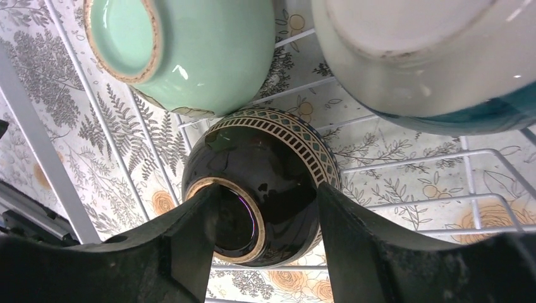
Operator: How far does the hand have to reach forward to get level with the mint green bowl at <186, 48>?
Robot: approximately 4.6 cm
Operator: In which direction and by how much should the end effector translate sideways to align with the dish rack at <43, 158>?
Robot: left: 12.6 cm
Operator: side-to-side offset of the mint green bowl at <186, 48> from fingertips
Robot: left: 4.1 cm
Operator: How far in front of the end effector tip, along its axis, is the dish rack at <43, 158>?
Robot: approximately 1.4 cm
